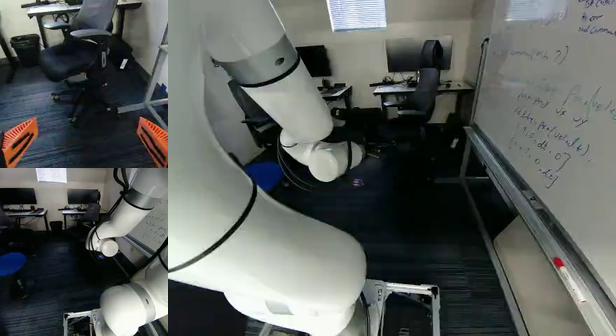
### Nearer to camera: the surface at x=20, y=133, or the bin @ x=26, y=49?
The surface at x=20, y=133.

### which is deeper the surface at x=66, y=156 or the surface at x=83, y=99
The surface at x=83, y=99.

### By how much does the camera's distance to the surface at x=138, y=93 exceed its distance to the surface at x=94, y=122 (feet)?
About 0.9ft.

### How far from the camera would you say the surface at x=98, y=35 is (feet)?
About 2.5ft.

### What's the camera's distance to the surface at x=105, y=104 (feet)?
About 4.2ft.

### What is the distance between the bin @ x=26, y=49 and the surface at x=138, y=93, measured point to point (feet)?
About 5.0ft.

